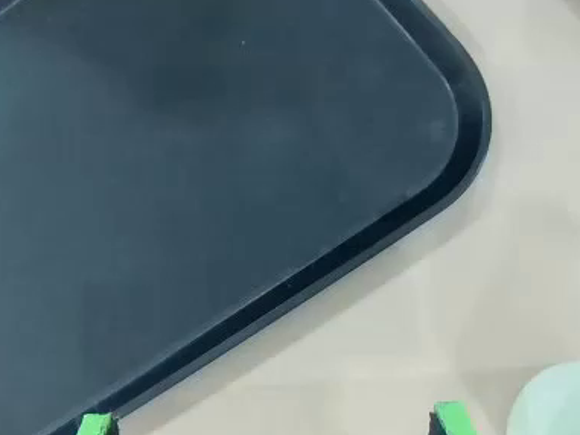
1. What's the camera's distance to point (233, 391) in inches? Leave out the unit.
9.7
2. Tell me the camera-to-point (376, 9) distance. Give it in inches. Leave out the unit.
11.1
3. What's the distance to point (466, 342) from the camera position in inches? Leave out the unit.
9.6
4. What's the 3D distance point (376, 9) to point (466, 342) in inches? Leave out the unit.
7.0
